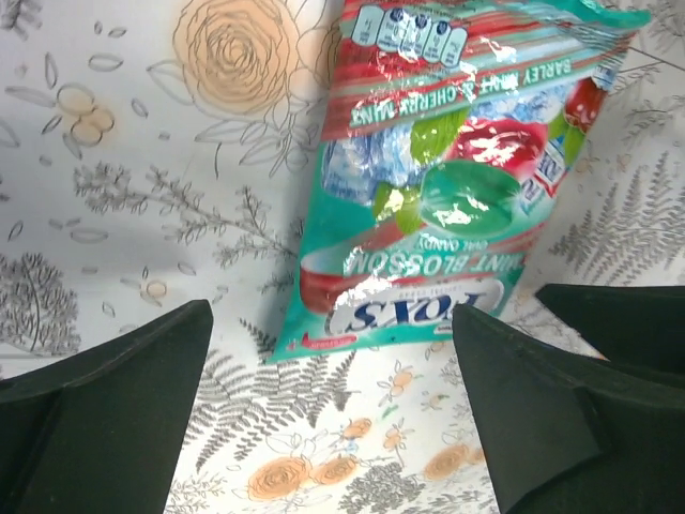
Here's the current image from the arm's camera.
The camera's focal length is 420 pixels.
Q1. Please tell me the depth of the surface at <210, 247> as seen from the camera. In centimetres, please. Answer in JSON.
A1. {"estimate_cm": 16.5}

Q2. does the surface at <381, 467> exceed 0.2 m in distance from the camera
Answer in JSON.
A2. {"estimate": true}

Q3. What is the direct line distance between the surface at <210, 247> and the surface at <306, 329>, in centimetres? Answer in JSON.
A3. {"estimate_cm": 5.3}

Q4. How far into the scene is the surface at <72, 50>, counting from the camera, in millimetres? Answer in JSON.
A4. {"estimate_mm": 119}

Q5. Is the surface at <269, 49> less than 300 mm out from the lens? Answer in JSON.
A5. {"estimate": true}

